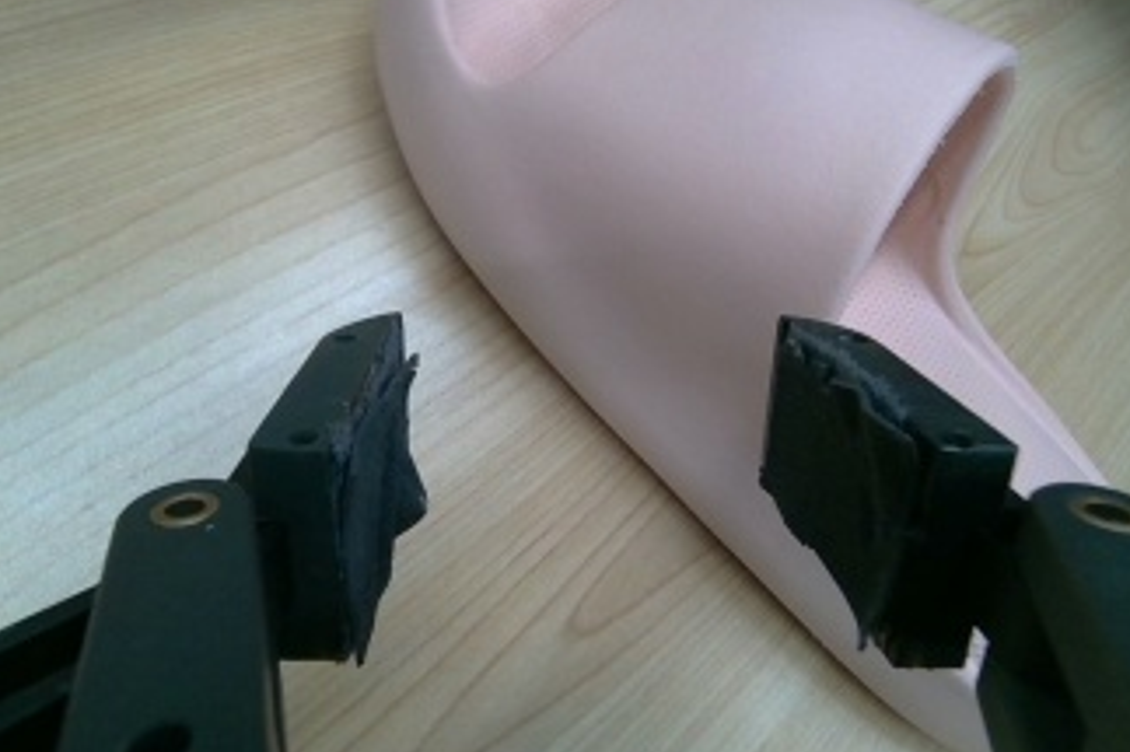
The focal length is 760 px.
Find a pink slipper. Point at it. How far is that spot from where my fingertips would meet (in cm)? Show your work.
Where the fingertips would meet: pixel (582, 377), depth ≈ 11.2 cm
Pink slipper: pixel (690, 120), depth ≈ 14.7 cm
Forward = object depth - fingertip depth = 14.7 - 11.2 = 3.5 cm
Right of the fingertips ≈ 2.4 cm
Down from the fingertips ≈ -4.9 cm
Straight-line distance = √(forward² + right² + down²) = √(3.5² + 2.4² + (-4.9)²) = 6.5 cm
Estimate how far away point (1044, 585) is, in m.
0.064
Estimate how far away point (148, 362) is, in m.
0.153
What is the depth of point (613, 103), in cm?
15.2
